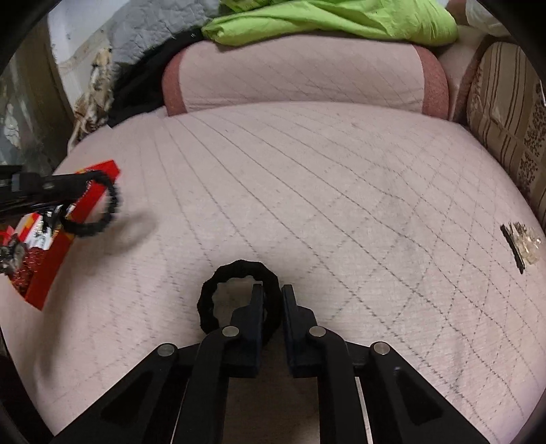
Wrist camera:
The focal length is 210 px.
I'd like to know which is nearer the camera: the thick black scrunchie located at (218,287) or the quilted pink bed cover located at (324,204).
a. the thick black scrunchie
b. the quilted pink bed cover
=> a. the thick black scrunchie
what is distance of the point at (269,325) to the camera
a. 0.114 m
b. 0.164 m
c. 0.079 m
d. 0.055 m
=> a. 0.114 m
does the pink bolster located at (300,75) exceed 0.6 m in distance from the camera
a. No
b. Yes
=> a. No
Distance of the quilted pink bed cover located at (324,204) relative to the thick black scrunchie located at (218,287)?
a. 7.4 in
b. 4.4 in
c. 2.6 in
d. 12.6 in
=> b. 4.4 in
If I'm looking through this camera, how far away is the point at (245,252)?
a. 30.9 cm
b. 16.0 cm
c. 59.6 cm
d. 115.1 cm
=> b. 16.0 cm
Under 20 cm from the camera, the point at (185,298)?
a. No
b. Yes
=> b. Yes
